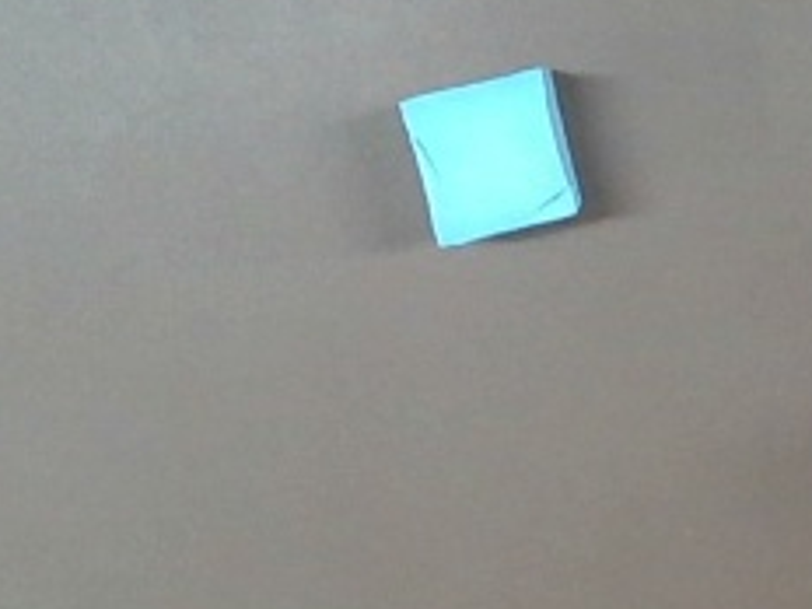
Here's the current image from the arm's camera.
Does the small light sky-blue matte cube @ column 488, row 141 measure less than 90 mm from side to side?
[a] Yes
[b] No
a
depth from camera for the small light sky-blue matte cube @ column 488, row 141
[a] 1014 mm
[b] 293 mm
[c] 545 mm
c
